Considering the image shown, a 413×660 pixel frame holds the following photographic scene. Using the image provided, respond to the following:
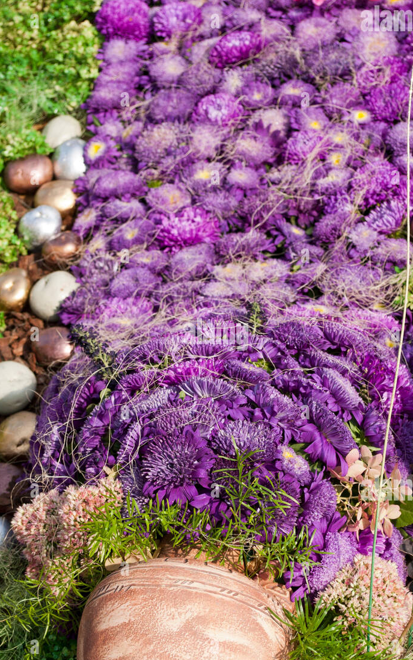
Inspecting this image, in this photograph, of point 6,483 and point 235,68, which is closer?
point 6,483

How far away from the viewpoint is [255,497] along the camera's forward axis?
6.26 feet

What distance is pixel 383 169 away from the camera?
330 cm

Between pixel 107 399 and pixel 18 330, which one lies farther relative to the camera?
pixel 18 330

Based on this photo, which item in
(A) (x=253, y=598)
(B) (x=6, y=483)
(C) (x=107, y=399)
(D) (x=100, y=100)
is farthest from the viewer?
(D) (x=100, y=100)

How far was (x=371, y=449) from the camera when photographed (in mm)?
2233

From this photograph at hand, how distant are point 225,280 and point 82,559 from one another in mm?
1488

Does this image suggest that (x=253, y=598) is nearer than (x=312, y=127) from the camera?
Yes

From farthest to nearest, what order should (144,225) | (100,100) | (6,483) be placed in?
(100,100), (144,225), (6,483)

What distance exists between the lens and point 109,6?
4.45 m

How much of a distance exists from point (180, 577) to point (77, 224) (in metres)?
2.33

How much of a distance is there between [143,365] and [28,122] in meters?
2.43

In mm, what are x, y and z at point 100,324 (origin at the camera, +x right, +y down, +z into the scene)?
(-479, -23, 2932)

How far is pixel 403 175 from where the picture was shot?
335 cm

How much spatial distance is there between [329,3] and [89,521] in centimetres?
354

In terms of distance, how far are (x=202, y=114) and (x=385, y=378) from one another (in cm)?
212

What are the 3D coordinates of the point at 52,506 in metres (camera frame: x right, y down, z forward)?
(-0.54, 0.61, 2.22)

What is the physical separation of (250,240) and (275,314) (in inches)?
25.9

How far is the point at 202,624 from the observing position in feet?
5.51

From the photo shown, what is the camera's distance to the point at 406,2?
13.0 feet

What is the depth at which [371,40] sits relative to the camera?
3.89 metres

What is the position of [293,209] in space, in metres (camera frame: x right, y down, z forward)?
(0.45, -0.62, 3.36)

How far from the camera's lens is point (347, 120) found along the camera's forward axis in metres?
3.63
